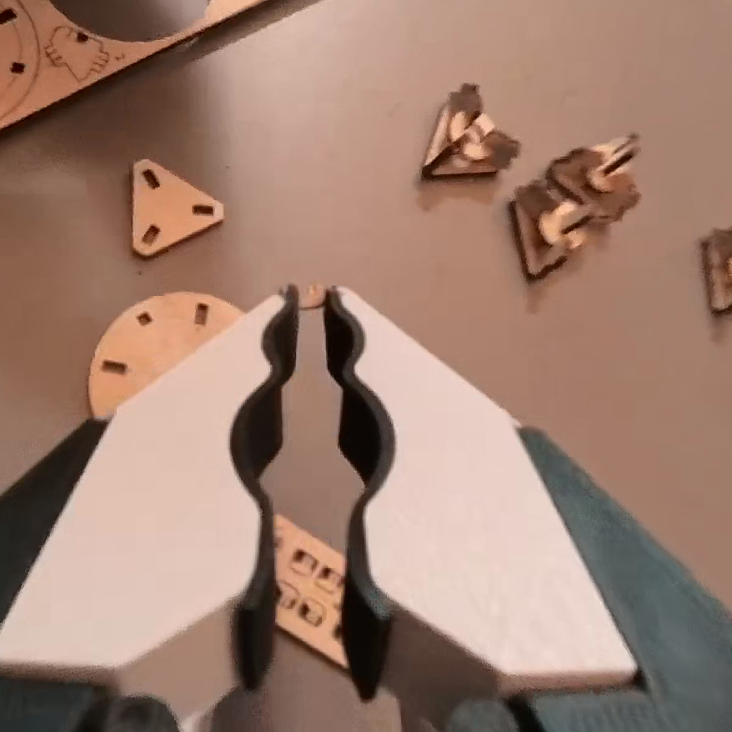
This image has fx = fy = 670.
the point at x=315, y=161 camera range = 0.215 metres
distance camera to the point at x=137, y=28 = 0.200 metres
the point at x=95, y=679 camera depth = 0.062 metres
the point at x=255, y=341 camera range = 0.111 metres
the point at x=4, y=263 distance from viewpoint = 0.177 metres
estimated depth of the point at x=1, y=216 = 0.179 metres
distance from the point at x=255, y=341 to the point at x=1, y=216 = 0.114 metres
